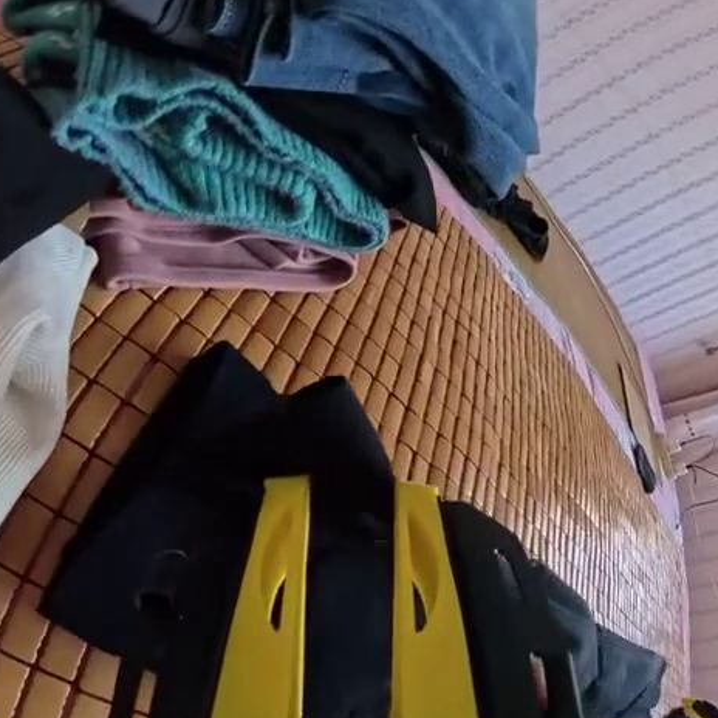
Operator: Give the depth of the spot at <680, 183> relative to the camera. In mm, please. No need to be exact.
Robot: 1891
Operator: Estimate the distance between the camera and the spot at <712, 497>. In mm, please. No need to be exact.
Robot: 2215
Operator: Work out how far the spot at <64, 601> is from the camera's viewpoint. In mm, please. No need to be exact.
Robot: 214
Operator: Check whether the distance from the camera to the spot at <90, 299> exceeds 810mm.
Robot: No
Operator: How far is it from the spot at <64, 601> over to the spot at <65, 503> in mm? No need to be exact.
Robot: 70
Operator: Estimate how far from the lens the spot at <706, 506> is. In mm, please. No need to be exact.
Robot: 2201
Operator: What's the straight distance from the spot at <121, 234> over to the spot at <680, 183> in mm? No need to be exact.
Robot: 2566
Operator: Guess how far the spot at <121, 234> is from the lens. In mm, please. No need to be exact.
Robot: 364
